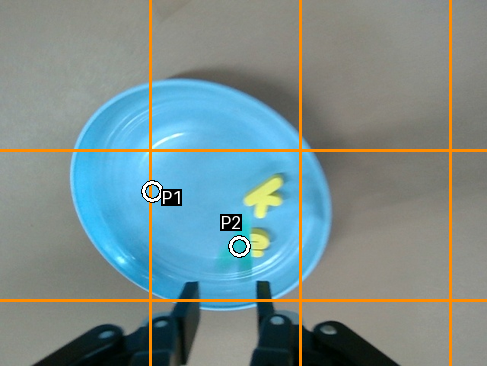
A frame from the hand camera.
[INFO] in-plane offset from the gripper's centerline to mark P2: 5 millimeters right, 4 millimeters up.
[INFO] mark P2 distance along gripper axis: 87 millimeters.
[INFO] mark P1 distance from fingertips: 114 millimeters.
